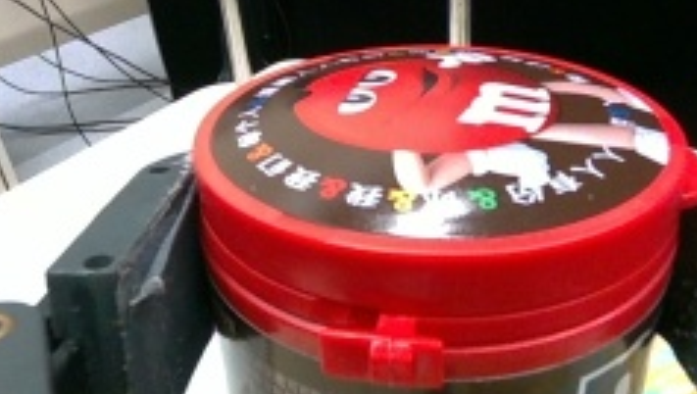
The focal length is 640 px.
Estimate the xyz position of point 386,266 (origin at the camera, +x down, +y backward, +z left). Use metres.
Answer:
(0.007, -0.065, -0.004)

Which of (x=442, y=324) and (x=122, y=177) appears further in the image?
(x=122, y=177)

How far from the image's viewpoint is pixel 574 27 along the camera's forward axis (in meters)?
1.022

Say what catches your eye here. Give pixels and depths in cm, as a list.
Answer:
- red-lidded candy jar [442, 233]: 6.6 cm

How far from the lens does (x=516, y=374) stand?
0.070 metres

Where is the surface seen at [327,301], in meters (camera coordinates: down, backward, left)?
(0.011, -0.069, 0.002)

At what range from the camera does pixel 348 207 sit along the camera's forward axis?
0.071 m

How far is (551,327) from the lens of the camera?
0.222 ft

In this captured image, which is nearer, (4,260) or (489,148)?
(489,148)

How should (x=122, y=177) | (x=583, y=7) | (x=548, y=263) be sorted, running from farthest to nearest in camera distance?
(x=583, y=7)
(x=122, y=177)
(x=548, y=263)

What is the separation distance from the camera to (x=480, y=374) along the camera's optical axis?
0.227ft

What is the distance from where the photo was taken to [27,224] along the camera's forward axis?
0.344 m

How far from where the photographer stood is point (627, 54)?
98.9 cm

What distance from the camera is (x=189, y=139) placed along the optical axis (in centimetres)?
41.6

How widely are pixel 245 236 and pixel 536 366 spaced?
3.5 centimetres

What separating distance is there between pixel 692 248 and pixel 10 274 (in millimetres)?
342

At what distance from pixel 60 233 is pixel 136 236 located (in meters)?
0.317

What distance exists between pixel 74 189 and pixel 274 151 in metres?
0.313
